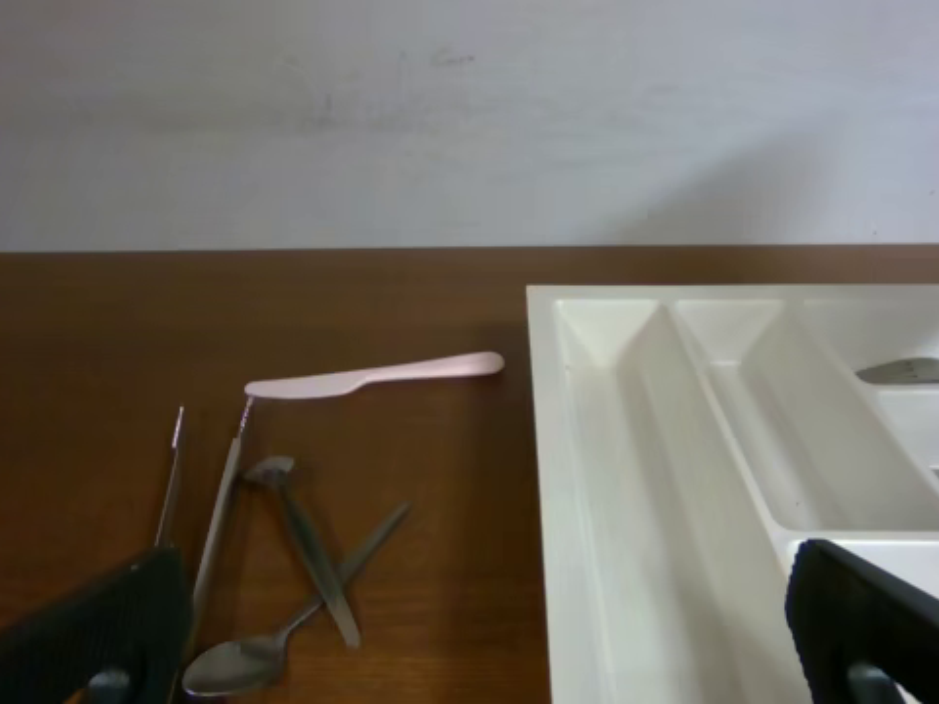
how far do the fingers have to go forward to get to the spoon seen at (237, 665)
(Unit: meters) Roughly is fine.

0.11 m

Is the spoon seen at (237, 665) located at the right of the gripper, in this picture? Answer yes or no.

No

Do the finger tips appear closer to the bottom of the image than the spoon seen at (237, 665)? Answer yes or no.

No

